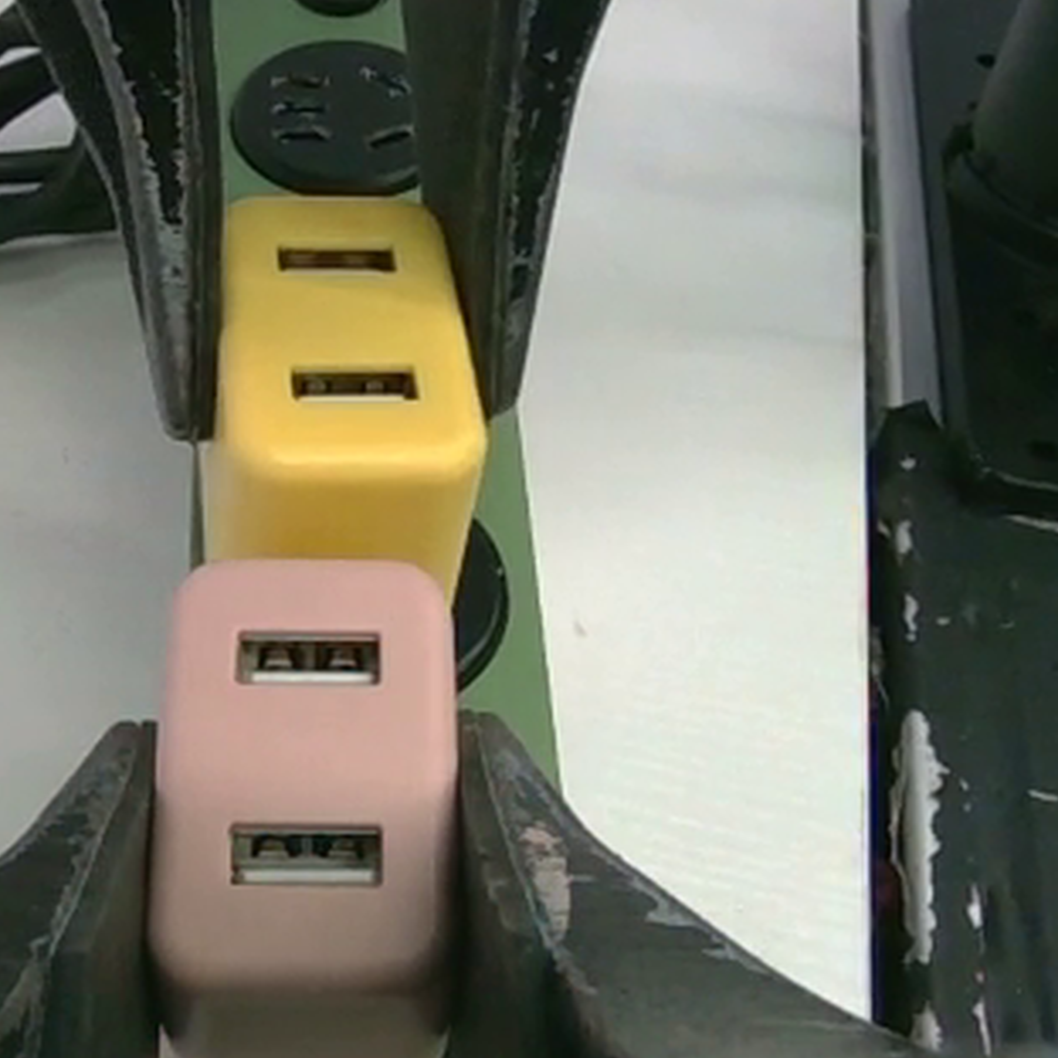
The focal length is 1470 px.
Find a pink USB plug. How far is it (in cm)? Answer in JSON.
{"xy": [303, 839], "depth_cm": 12.0}
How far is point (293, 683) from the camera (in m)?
0.13
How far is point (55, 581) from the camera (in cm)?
27.1
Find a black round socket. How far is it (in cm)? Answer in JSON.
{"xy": [323, 116], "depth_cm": 17.1}
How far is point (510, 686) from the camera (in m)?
0.18
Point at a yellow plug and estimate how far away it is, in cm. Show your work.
Pixel: (344, 459)
Opposite edges: (221, 378), (478, 400)
Size in the image = √((478 − 221)² + (400 − 378)²) = 258 px
Real size ≈ 2.5 cm
Depth = focal length × real size / size in the image = 1470 × 2.5 / 258 = 14.2 cm
